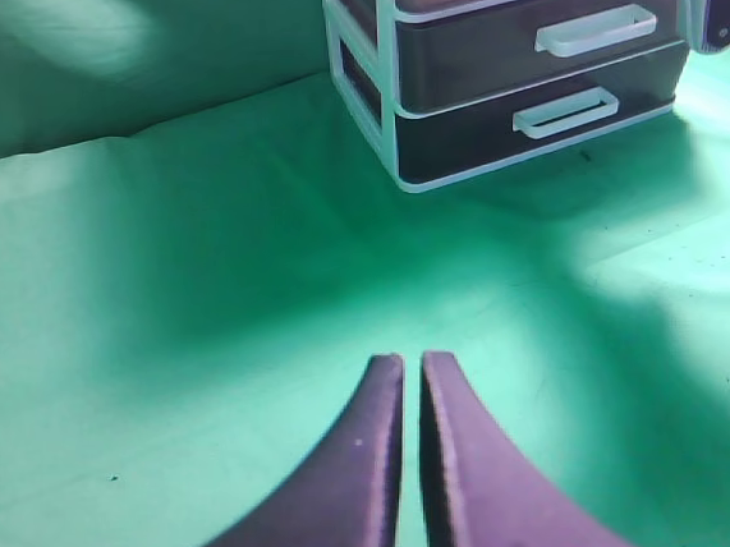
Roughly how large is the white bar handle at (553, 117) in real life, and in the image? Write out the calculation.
Actual size ≈ 10.8 cm
Opposite edges: (514, 130), (616, 98)
Apparent size = √((616 − 514)² + (130 − 98)²) = 107 px
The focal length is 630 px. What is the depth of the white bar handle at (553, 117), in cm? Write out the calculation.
Distance = focal length × actual size / apparent size = 630 × 10.8 / 107 = 63.6 cm
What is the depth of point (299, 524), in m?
0.067
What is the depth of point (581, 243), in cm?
58.4
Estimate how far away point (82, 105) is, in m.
0.664
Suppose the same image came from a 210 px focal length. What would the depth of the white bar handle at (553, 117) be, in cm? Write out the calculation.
Distance = focal length × actual size / apparent size = 210 × 10.8 / 107 = 21.2 cm
